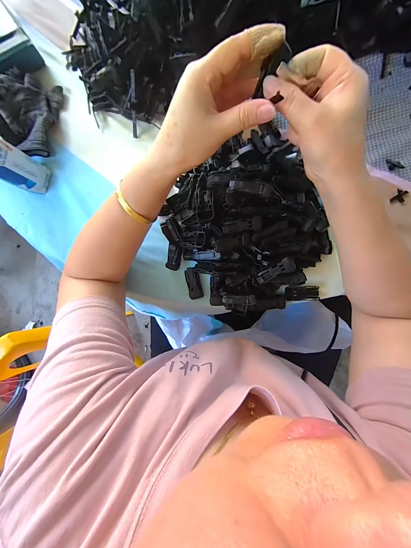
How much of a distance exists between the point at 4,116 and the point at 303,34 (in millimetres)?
475

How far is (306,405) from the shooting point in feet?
0.726

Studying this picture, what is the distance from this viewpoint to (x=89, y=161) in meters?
0.381

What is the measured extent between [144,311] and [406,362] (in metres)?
0.390

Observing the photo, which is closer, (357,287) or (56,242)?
(357,287)

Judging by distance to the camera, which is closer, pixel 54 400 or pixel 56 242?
pixel 54 400

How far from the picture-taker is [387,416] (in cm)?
20.2

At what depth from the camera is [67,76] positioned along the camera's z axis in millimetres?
404

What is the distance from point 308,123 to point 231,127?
0.063 m

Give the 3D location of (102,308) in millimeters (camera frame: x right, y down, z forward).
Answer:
(-121, 41, 258)

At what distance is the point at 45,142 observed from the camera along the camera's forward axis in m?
0.371

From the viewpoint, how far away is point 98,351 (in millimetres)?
220

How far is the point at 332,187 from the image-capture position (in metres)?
0.206

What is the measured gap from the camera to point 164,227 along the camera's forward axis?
312 mm

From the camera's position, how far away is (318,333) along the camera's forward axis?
0.540 m

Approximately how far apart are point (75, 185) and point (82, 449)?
0.379 meters

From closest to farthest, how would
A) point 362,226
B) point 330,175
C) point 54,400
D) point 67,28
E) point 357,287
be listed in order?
1. point 54,400
2. point 330,175
3. point 362,226
4. point 357,287
5. point 67,28

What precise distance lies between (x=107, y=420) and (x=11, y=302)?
171.6 cm

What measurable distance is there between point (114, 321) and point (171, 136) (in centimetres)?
20.1

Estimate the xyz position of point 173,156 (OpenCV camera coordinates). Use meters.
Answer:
(-0.029, -0.107, 0.200)

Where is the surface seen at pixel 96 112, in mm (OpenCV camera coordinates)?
(-190, -280, 382)

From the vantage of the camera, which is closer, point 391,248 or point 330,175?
point 330,175

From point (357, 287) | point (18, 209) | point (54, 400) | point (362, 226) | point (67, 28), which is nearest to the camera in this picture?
point (54, 400)
